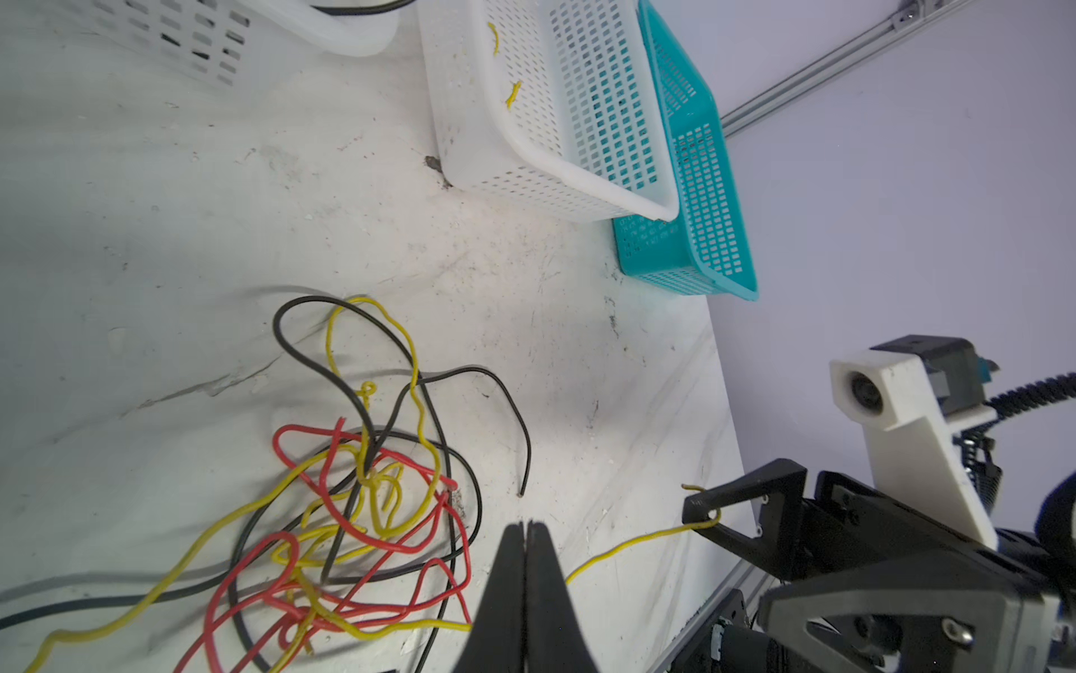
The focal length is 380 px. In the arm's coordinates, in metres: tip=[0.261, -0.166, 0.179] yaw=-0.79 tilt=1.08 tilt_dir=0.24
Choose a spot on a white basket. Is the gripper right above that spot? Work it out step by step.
White basket: at (521, 148)
Where the gripper would land: (315, 527)
Offset right in the image ≈ 0.042 m
Offset up in the image ≈ 0.190 m
Image right, in the arm's axes = (cos(yaw), sin(yaw)) = (cos(-0.79), sin(-0.79)) = (0.704, -0.710)
Image up, in the arm's axes = (-sin(yaw), cos(yaw)) = (0.710, 0.704)
Move = offset right * image right + offset up * image up = 0.042 * (0.704, -0.710) + 0.190 * (0.710, 0.704) = (0.164, 0.104) m
Target = tip + move = (0.261, -0.166) + (0.164, 0.104) = (0.425, -0.062) m
Length of the move = sqrt(0.164^2 + 0.104^2) = 0.194 m
Lined up (within 0.02 m)? 0.194 >= 0.02, so no
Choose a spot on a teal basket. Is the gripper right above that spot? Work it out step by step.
Teal basket: at (689, 256)
Where the gripper would land: (315, 527)
Offset right in the image ≈ 0.287 m
Offset up in the image ≈ 0.232 m
Image right, in the arm's axes = (cos(yaw), sin(yaw)) = (cos(-0.79), sin(-0.79)) = (0.704, -0.710)
Image up, in the arm's axes = (-sin(yaw), cos(yaw)) = (0.710, 0.704)
Move = offset right * image right + offset up * image up = 0.287 * (0.704, -0.710) + 0.232 * (0.710, 0.704) = (0.367, -0.040) m
Target = tip + move = (0.261, -0.166) + (0.367, -0.040) = (0.628, -0.206) m
Length of the move = sqrt(0.367^2 + (-0.040)^2) = 0.369 m
Lined up (within 0.02 m)? 0.369 >= 0.02, so no
